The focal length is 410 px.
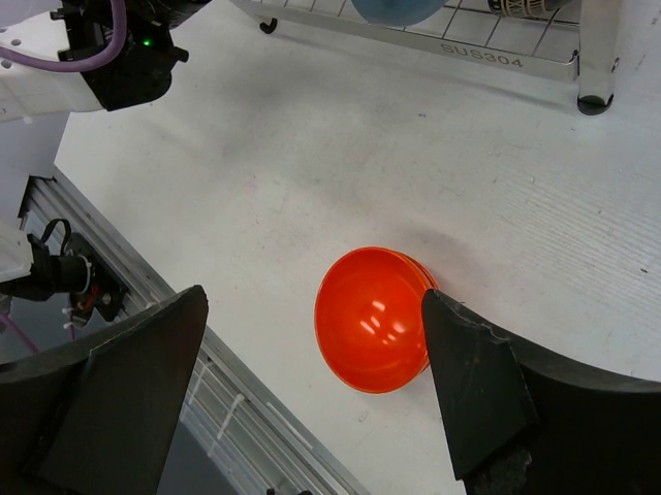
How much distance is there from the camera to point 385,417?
1.271 feet

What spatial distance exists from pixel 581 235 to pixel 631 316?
2.63 inches

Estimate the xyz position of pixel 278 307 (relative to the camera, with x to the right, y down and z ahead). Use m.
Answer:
(-0.061, 0.063, 0.467)

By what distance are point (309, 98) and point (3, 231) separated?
426 mm

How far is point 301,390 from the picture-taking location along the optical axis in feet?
1.453

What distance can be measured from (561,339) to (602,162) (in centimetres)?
14.0

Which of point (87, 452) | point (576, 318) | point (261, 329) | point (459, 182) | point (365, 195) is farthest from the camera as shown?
point (261, 329)

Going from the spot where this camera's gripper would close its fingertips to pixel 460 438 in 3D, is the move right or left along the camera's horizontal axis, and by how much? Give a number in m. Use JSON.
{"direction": "right", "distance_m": 0.041}

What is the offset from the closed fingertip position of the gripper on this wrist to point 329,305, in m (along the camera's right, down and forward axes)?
(0.005, 0.029, 0.202)

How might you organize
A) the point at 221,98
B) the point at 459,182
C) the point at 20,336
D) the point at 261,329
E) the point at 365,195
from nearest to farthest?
the point at 459,182 < the point at 365,195 < the point at 261,329 < the point at 221,98 < the point at 20,336

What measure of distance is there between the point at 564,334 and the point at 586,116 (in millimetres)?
172

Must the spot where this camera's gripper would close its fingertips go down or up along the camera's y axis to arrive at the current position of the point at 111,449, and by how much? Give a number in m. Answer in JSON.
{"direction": "down", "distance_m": 0.025}

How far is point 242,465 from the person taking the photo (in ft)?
1.588

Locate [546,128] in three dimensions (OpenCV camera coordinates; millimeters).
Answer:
(176, -102, 327)

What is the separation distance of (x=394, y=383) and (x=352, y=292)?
0.084 metres

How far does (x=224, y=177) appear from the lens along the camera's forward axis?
1.736 ft

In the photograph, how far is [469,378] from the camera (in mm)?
102

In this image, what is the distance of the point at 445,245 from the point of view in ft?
1.203

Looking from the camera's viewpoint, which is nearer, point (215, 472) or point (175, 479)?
point (215, 472)

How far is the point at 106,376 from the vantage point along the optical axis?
0.084m

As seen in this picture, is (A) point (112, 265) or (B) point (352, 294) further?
(A) point (112, 265)

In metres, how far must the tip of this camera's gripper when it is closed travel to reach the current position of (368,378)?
0.188

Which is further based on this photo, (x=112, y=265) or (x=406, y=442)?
(x=112, y=265)

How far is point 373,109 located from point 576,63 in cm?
19.6

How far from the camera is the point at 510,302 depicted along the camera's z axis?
334mm

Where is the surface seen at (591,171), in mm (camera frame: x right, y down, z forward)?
(200, -63, 308)

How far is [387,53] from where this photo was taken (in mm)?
411
